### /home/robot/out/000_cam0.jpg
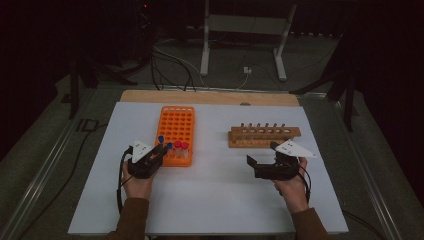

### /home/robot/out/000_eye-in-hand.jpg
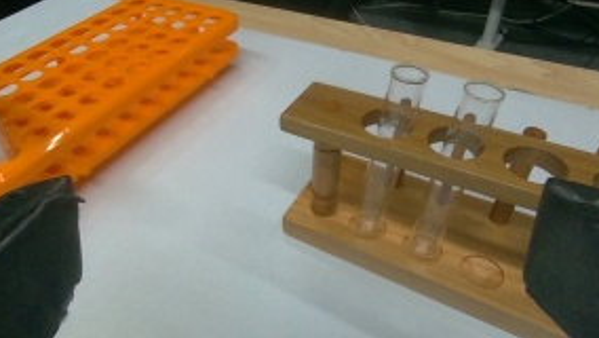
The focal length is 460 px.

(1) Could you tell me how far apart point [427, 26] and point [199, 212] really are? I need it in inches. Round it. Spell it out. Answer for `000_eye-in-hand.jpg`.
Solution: Seventy inches
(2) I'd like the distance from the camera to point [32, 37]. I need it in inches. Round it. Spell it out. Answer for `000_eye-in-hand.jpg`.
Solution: Nineteen inches
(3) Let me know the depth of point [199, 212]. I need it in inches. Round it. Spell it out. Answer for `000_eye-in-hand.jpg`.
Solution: Eleven inches
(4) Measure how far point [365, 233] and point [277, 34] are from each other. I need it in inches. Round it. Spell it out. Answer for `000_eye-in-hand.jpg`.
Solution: Twelve inches
